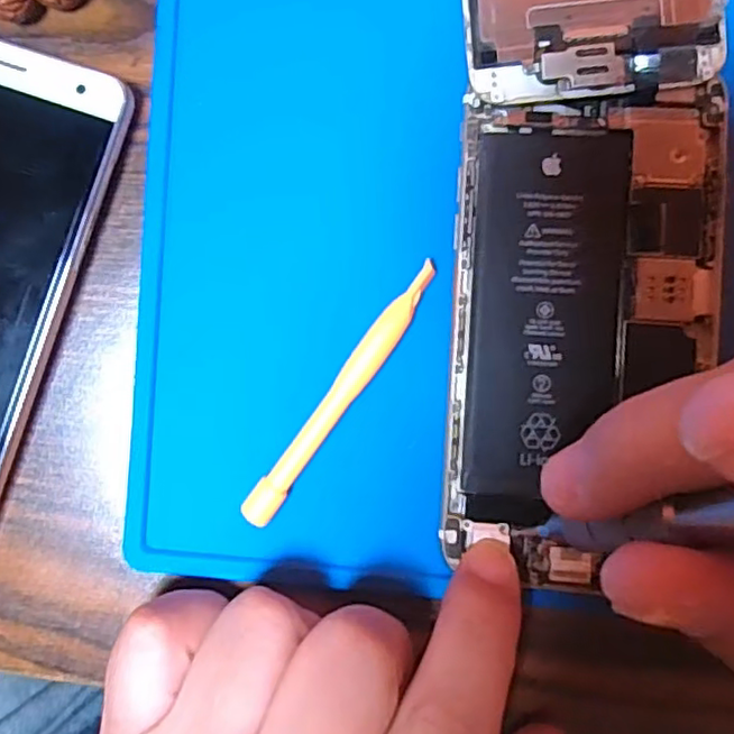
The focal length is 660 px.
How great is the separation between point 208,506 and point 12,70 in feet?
0.43

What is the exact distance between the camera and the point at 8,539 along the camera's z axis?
0.614 ft

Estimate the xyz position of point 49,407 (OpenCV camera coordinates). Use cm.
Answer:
(-9.1, 1.1, 18.4)

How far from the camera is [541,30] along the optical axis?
0.550ft

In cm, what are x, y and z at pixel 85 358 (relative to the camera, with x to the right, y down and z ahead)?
(-8.1, -0.3, 18.3)

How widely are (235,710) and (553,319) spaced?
0.395 ft

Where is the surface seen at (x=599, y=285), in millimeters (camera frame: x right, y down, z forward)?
(60, -22, 177)

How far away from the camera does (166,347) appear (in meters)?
0.18

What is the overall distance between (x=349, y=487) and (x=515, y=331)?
0.200 feet

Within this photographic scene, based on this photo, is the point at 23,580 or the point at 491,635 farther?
the point at 23,580

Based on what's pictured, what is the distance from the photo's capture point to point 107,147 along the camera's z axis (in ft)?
0.56

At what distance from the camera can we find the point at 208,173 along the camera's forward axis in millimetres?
180

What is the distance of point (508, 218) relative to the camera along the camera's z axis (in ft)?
0.58

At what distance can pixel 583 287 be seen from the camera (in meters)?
0.18

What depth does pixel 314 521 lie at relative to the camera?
0.605ft

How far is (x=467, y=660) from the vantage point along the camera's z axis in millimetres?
155

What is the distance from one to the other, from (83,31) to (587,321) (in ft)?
0.54

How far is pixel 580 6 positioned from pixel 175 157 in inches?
4.51

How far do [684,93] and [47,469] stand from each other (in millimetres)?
200

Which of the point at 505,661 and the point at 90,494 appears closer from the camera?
the point at 505,661
